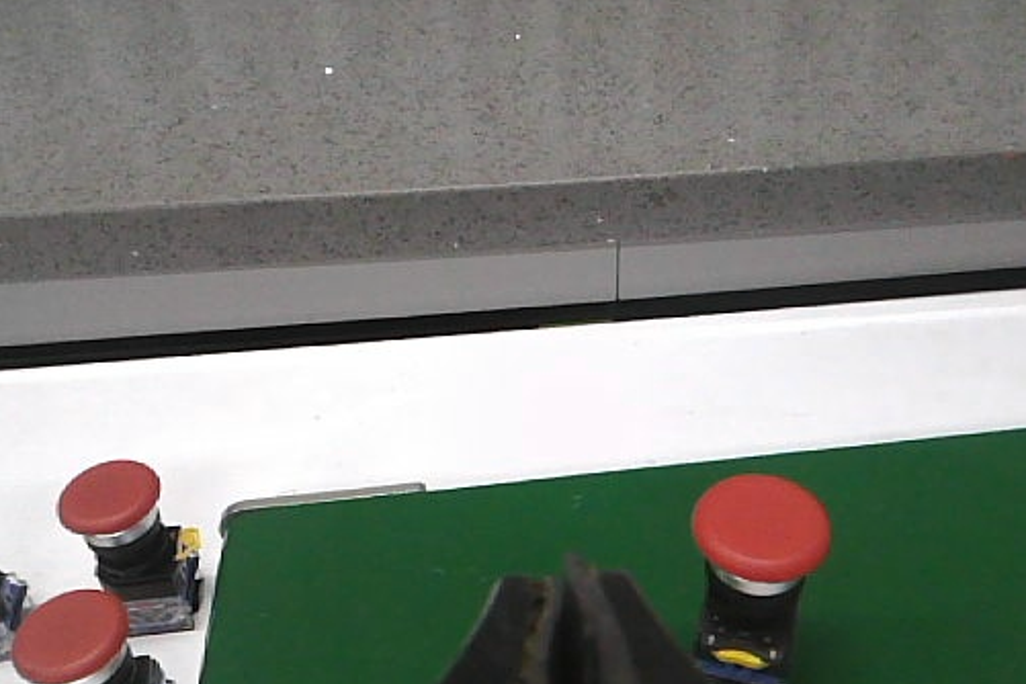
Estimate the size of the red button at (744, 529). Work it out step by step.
Physical size: about 3.8 cm
Edges: (693, 529), (830, 529)
Apparent size = 830 - 693 = 137 px
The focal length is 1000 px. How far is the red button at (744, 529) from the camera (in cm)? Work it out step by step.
Depth = focal length * physical size / apparent size = 1000 * 3.8 / 137 = 27.7 cm
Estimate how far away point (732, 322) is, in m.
0.581
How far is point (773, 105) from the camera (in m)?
0.572
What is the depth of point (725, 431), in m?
0.515
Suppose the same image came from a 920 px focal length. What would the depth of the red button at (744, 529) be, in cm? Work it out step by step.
Depth = focal length * physical size / apparent size = 920 * 3.8 / 137 = 25.5 cm
